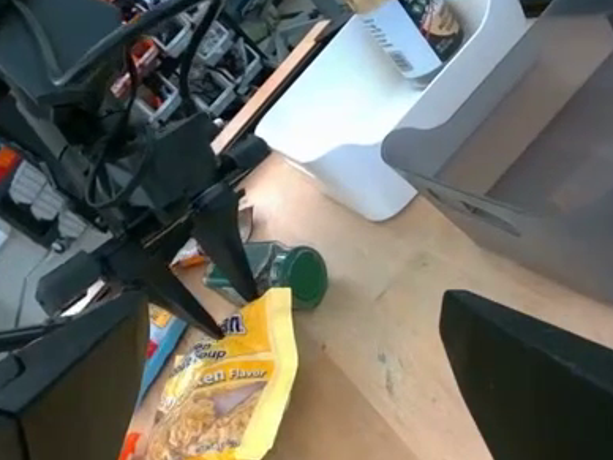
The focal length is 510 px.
The range from the camera to the spot at pixel <119, 169> is 293 mm.
Taking depth into account, the spot at pixel <443, 100> and the spot at pixel <334, 0> are 2391 mm apart.
The distance between the lens and the spot at pixel <89, 64> is 229 mm.
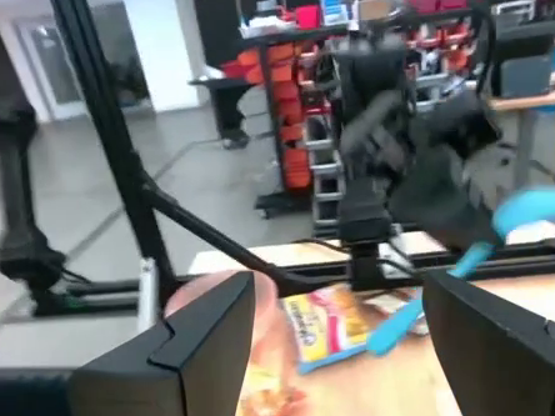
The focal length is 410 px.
The range from the camera to the spot at pixel <228, 96> is 4153 mm.
Taking depth into account, the spot at pixel <324, 414> and the spot at pixel <280, 58> are 2273 mm apart.
The distance between the lens and the spot at pixel <324, 414> is 489 mm.
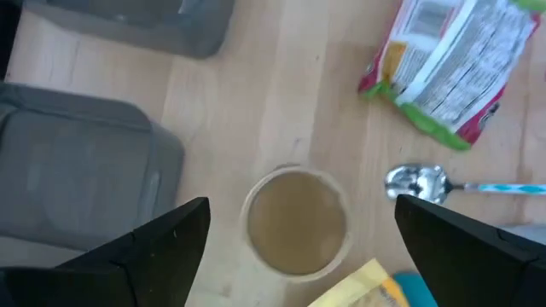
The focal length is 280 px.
The range from the camera to the spot at pixel <120, 202> is 253 mm.
Taking depth into account, the spot at pixel <475, 256> and the spot at pixel <484, 174> are 225 mm apart.
The distance between the lens and the spot at pixel <475, 256> is 68 mm.
